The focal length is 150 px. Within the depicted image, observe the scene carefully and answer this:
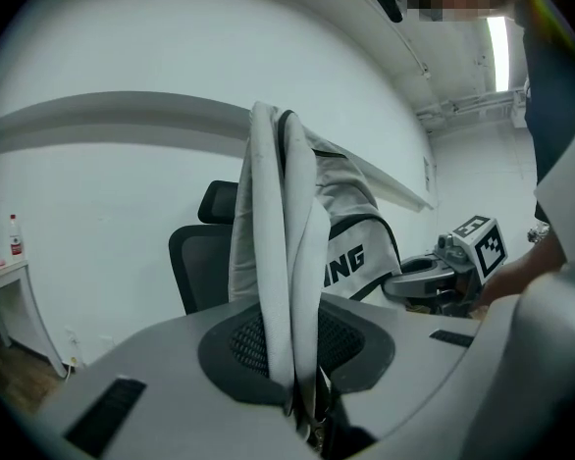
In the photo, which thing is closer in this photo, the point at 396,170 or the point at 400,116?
the point at 396,170

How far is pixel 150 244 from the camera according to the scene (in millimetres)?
439

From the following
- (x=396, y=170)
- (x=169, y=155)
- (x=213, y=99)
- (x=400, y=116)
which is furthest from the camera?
(x=400, y=116)

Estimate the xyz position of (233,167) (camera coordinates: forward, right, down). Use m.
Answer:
(0.568, -0.229, -0.262)

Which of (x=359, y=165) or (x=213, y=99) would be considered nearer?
(x=213, y=99)

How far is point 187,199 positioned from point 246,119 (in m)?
0.392

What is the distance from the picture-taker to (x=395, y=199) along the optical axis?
1.332m

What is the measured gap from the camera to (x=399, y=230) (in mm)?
1385

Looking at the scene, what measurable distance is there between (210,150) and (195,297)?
555mm

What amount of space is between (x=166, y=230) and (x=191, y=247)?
0.162 meters

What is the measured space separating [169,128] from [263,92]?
0.409 metres

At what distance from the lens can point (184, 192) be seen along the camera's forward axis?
48.9cm

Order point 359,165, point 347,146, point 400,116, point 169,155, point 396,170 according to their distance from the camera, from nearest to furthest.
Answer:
point 169,155
point 347,146
point 359,165
point 396,170
point 400,116

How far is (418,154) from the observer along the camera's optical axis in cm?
139.7

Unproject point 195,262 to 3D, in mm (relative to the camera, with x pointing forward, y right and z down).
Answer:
(433, -296, 108)

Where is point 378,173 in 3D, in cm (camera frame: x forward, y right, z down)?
(94.0, 66.7, -41.2)

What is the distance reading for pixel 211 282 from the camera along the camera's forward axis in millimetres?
456

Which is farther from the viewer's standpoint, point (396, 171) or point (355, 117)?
point (396, 171)

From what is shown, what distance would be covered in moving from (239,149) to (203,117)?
20.5 centimetres

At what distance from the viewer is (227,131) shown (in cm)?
53.7

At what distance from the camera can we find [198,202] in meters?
0.519

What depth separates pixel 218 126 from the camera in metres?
0.512

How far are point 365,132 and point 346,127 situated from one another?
8.15 inches
